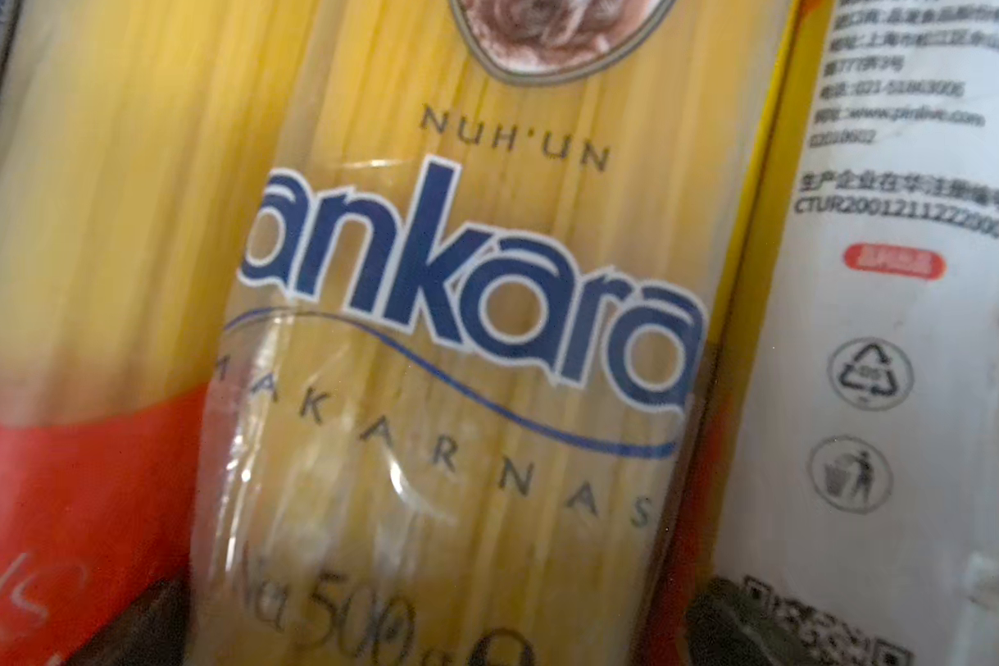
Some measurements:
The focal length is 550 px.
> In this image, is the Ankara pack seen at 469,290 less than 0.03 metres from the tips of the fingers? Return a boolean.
False
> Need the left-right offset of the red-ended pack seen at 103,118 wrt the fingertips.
It comes to 0.056 metres to the left.
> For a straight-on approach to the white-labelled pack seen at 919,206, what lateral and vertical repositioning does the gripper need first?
0.080 metres to the right and 0.058 metres up to line up with the white-labelled pack seen at 919,206.
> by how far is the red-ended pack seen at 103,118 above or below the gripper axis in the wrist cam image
The red-ended pack seen at 103,118 is 0.069 metres up.
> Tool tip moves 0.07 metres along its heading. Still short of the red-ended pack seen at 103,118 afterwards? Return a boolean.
False
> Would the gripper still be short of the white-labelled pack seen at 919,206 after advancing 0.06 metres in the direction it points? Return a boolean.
False
